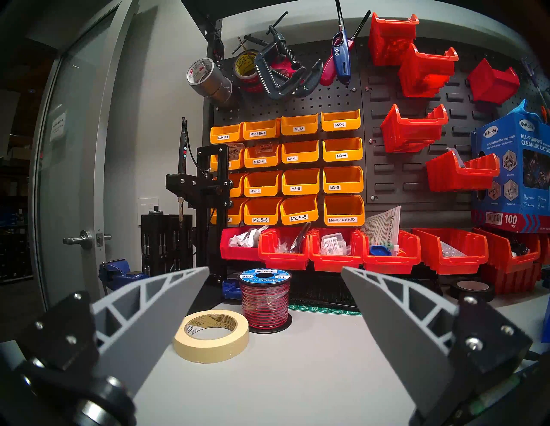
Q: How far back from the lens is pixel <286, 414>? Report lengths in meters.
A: 0.175 m.
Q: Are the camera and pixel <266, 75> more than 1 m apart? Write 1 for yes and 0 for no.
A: 0
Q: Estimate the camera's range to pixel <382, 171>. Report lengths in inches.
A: 20.8 in.
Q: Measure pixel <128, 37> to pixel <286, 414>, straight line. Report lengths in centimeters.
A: 166.6 cm.
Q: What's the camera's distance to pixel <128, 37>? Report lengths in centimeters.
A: 93.1 cm.
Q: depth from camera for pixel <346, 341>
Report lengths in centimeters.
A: 30.0 cm.
